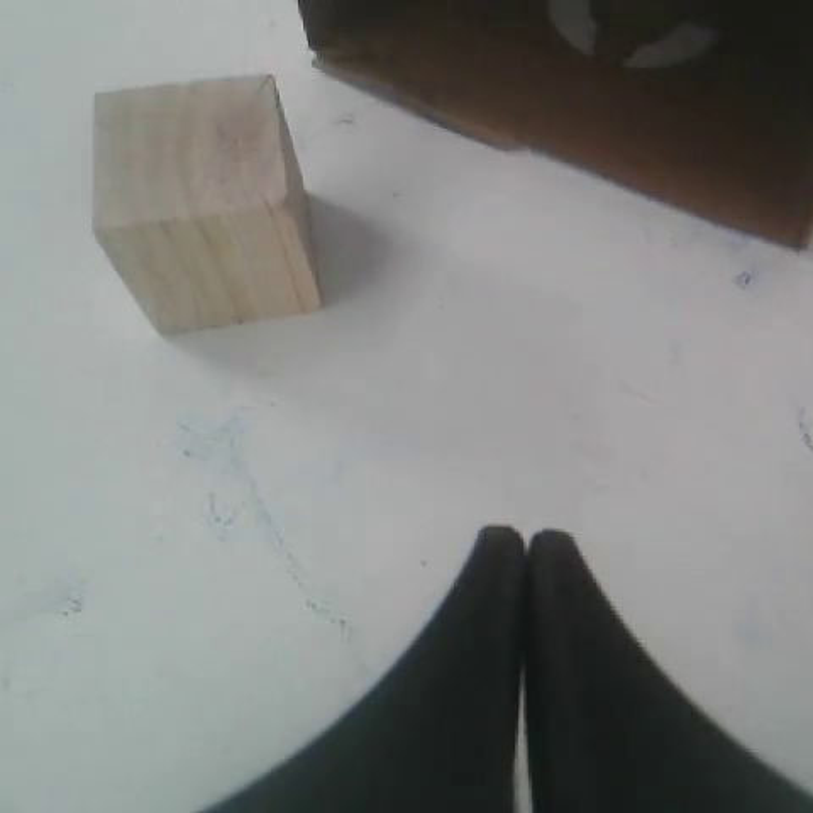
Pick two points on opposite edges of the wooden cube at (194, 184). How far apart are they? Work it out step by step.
Actual size ~ 8.4 cm
Edges: (179, 83), (217, 325)
Size in pixels = sqrt((217 - 179)**2 + (325 - 83)**2) = 245 px
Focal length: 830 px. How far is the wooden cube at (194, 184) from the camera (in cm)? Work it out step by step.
Depth = focal length * actual size / size in pixels = 830 * 8.4 / 245 = 28.5 cm
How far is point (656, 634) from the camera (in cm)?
26.5
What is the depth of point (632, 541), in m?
0.280
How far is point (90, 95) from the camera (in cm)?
36.6
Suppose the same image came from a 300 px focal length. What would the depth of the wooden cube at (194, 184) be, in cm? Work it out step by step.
Depth = focal length * actual size / size in pixels = 300 * 8.4 / 245 = 10.3 cm
